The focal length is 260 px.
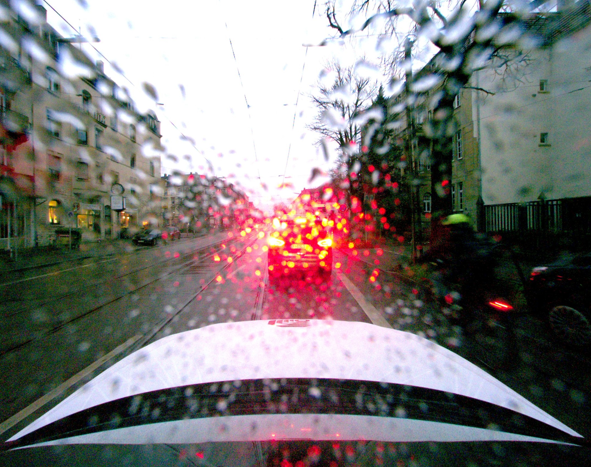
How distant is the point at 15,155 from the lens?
53.8ft

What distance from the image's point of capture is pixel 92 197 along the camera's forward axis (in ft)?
74.8

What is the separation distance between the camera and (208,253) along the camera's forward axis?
13403mm

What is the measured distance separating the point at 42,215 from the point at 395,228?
85.0 ft

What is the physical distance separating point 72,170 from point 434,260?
28.0m

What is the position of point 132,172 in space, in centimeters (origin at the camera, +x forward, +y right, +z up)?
(3080, -2033, 744)

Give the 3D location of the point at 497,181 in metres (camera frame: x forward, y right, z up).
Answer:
(18.96, 14.54, 3.71)

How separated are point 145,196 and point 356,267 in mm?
34166

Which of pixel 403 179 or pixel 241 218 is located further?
pixel 241 218

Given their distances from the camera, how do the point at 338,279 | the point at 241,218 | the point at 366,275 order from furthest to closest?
the point at 241,218 > the point at 366,275 > the point at 338,279

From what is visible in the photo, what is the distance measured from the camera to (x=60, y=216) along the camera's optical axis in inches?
797

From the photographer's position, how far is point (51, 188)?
1917cm

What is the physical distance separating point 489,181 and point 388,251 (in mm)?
11921

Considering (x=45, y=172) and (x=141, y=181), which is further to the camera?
(x=141, y=181)

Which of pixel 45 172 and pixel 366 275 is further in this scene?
pixel 45 172

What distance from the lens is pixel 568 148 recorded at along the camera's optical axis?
60.0 feet

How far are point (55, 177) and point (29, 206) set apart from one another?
3781mm

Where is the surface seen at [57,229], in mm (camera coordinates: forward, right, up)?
(16940, -16377, 257)

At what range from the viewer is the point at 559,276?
11.1 feet

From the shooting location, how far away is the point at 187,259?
11.5 metres

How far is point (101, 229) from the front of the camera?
979 inches

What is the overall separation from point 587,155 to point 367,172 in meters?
13.7

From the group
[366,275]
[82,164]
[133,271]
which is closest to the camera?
[366,275]
